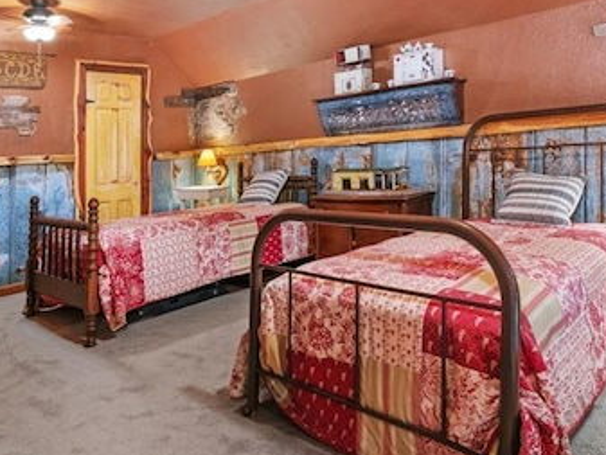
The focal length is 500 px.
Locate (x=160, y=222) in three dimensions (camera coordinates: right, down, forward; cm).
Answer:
(-107, -5, 381)

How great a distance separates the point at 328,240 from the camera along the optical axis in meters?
4.15

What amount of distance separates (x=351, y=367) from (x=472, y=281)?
0.54 metres

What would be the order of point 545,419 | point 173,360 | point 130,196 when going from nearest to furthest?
point 545,419 → point 173,360 → point 130,196

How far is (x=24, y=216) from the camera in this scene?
4832mm

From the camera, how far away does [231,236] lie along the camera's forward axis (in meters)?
4.08

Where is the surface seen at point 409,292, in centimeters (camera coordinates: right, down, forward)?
(36, 21, 173)

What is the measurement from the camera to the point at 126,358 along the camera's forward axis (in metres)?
2.96

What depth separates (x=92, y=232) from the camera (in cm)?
320

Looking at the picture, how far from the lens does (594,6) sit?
3.27 meters

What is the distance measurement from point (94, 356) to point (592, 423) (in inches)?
101

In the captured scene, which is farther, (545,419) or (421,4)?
(421,4)

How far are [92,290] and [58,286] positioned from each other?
49 cm

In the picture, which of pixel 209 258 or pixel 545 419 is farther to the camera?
pixel 209 258

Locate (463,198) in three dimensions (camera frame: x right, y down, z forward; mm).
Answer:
(1242, -235, 3902)

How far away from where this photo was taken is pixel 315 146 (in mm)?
4959

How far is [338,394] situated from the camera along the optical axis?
1.92 metres

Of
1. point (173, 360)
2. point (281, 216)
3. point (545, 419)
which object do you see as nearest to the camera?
point (545, 419)

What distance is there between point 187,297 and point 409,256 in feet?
7.69

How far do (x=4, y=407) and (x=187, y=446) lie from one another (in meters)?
1.01

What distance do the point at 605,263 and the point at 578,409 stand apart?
0.87 m

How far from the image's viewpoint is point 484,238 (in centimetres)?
145

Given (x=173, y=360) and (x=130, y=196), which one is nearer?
(x=173, y=360)
